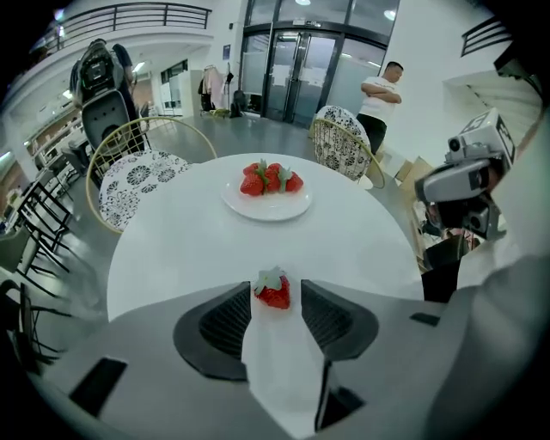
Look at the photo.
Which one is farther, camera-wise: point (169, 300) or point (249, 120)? That would be point (249, 120).
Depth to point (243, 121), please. It's 279.5 cm away.
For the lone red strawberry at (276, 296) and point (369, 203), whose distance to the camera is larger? It's point (369, 203).
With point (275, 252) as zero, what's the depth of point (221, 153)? My estimate is 157.4 cm.
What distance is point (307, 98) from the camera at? It's roughly 238.8 cm from the lens.
